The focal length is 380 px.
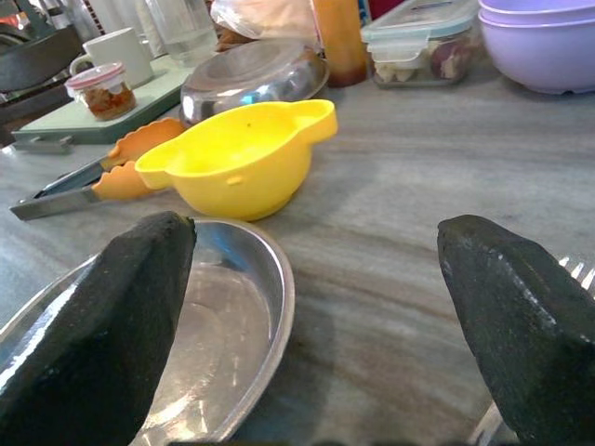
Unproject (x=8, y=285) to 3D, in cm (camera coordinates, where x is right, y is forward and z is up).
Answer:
(-22.7, 29.2, -5.5)

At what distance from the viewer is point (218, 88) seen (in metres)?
0.38

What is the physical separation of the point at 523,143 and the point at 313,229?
0.16 meters

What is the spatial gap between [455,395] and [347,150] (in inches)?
8.53

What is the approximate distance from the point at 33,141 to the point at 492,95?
65.1cm

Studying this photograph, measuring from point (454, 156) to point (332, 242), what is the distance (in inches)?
4.58

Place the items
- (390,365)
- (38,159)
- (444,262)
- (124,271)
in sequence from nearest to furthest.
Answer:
(124,271)
(444,262)
(390,365)
(38,159)

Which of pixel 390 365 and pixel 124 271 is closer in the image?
pixel 124 271

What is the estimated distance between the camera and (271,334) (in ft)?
0.58

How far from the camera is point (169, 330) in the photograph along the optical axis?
7.9 centimetres

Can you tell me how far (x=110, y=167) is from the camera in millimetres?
373

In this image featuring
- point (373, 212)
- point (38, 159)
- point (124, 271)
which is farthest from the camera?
point (38, 159)

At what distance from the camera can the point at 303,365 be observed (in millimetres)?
167

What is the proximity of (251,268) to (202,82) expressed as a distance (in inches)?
10.82

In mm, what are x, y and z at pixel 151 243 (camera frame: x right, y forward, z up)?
(-28, 72, -5)

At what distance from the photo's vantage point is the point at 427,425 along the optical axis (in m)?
0.13

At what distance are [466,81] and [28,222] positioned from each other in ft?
1.52

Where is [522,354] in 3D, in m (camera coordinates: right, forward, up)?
(0.039, 0.063, -0.024)

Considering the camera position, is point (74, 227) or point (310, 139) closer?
point (310, 139)

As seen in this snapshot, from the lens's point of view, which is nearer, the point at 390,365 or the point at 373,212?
the point at 390,365

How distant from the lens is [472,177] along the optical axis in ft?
0.80

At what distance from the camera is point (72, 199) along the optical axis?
13.43 inches

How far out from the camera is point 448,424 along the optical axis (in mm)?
132
